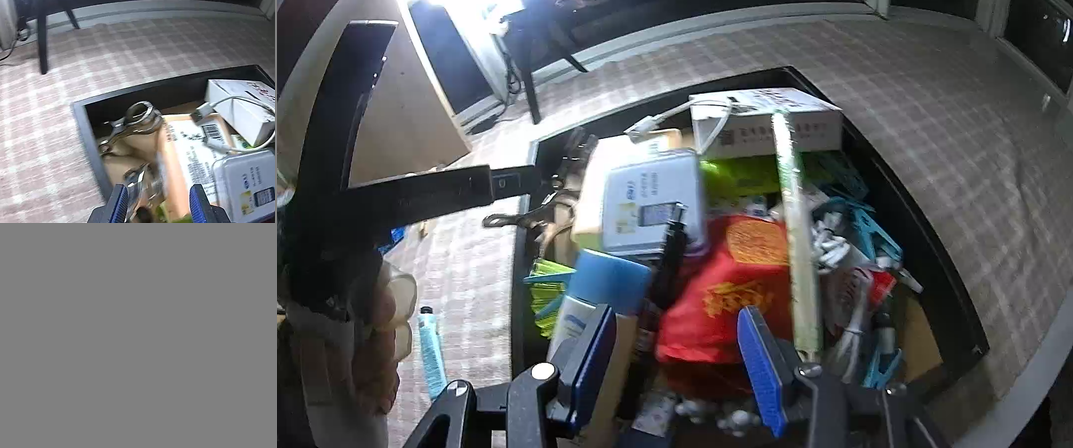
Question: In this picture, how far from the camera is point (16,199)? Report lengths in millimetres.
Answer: 192 millimetres.

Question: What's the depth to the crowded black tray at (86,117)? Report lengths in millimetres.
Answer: 214 millimetres.

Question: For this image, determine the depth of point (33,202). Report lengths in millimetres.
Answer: 194 millimetres.

